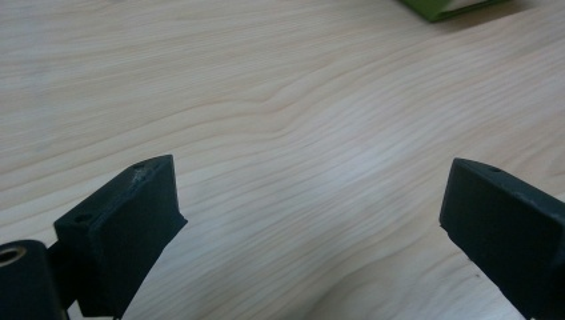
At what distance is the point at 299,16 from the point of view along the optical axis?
0.236 meters

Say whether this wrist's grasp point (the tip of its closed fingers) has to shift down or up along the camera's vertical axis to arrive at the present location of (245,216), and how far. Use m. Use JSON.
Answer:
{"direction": "down", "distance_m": 0.019}

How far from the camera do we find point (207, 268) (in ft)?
0.399

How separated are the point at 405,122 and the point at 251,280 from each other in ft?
0.419

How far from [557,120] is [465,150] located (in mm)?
75

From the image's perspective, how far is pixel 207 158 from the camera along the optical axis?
153mm

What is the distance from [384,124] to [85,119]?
0.173 metres

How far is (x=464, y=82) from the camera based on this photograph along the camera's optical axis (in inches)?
7.91

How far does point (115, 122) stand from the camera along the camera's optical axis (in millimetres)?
162

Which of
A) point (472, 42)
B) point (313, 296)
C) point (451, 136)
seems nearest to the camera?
point (313, 296)

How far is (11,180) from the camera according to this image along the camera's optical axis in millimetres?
138

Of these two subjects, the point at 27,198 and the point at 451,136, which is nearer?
the point at 27,198

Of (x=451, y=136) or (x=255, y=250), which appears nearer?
(x=255, y=250)

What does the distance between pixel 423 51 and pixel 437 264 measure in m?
0.163

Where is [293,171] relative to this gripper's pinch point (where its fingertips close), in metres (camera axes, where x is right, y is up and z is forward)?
(-0.004, 0.002, 0.038)

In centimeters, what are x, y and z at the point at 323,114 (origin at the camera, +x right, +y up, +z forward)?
(2.5, 2.8, 17.6)

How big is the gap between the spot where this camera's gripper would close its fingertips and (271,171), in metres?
0.040

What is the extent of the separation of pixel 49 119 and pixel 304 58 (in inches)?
6.32

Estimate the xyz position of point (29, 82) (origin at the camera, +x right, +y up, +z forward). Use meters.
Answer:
(-0.155, 0.048, 0.176)

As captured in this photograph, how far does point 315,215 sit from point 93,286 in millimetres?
95

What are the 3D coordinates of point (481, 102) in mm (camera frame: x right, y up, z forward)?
(132, 39, 190)

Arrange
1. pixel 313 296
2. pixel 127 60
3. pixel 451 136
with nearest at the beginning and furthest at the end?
pixel 313 296
pixel 451 136
pixel 127 60

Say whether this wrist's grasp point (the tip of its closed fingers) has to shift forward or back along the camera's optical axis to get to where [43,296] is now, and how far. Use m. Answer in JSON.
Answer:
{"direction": "back", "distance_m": 0.064}

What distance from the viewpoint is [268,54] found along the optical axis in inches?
8.08

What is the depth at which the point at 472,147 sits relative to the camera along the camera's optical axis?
168 mm

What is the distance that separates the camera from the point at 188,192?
5.55 inches

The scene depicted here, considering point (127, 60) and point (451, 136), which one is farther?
point (127, 60)
